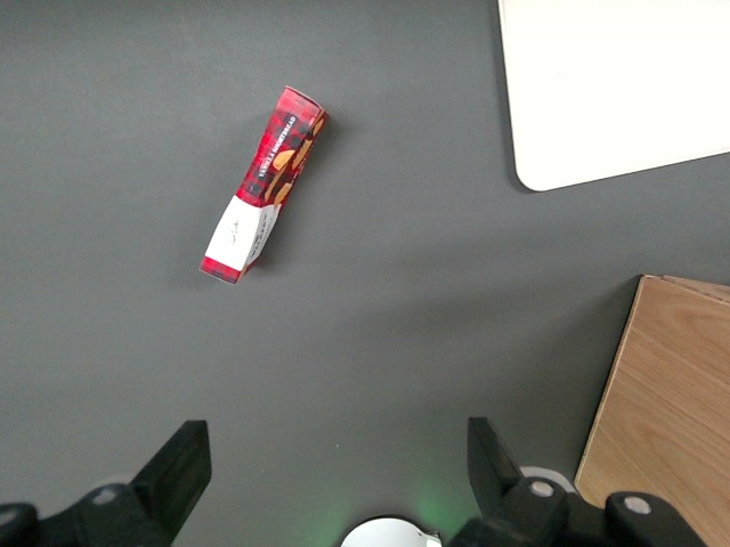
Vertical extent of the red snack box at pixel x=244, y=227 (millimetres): 89
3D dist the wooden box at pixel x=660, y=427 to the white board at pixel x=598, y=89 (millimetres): 426
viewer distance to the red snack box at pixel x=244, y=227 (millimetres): 476
